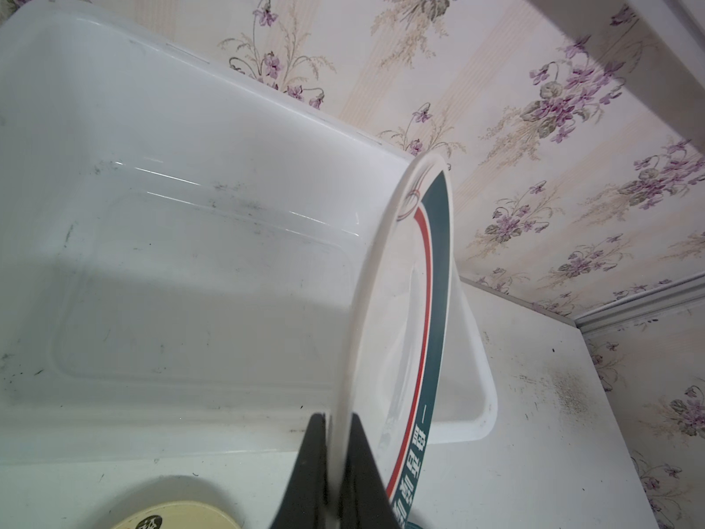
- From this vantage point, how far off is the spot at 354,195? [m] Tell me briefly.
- That's 0.423 metres.
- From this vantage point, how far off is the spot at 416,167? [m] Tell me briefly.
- That's 0.111 metres.
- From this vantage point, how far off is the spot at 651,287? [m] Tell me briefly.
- That's 0.685 metres.
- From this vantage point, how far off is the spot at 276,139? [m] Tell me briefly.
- That's 0.343 metres.
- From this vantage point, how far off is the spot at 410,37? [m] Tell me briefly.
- That's 0.325 metres.
